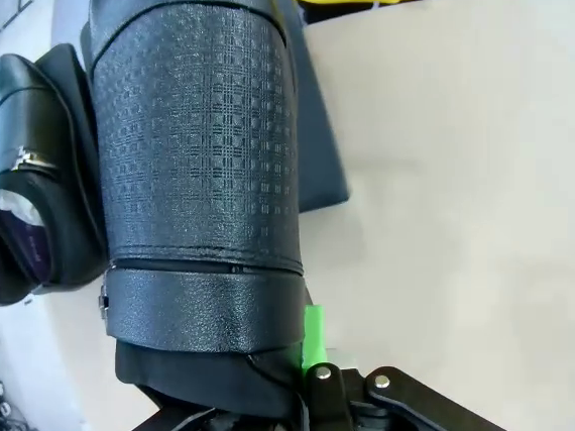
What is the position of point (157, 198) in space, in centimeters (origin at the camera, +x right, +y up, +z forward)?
(-3.4, 0.5, 9.3)

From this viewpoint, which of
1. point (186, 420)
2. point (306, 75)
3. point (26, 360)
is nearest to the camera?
point (186, 420)

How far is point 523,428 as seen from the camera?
1.064 ft

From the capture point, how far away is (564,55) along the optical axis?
12.39 inches

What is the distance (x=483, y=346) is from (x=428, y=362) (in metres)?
0.07

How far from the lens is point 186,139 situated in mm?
92

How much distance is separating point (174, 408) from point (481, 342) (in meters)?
0.36

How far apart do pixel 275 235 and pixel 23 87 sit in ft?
1.15

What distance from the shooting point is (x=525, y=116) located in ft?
1.08

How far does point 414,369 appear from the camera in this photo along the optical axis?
1.167 feet

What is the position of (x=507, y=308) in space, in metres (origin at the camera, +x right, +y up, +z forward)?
(0.236, -0.098, 0.334)

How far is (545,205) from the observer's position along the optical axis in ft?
1.07

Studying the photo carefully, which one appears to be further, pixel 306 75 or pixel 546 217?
pixel 546 217

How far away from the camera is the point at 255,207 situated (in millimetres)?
97

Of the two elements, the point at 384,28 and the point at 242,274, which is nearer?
the point at 242,274

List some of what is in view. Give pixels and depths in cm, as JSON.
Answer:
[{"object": "shoe", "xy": [203, 163], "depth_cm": 9.3}]

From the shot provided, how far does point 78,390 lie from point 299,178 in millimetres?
464

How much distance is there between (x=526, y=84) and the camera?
32.8cm
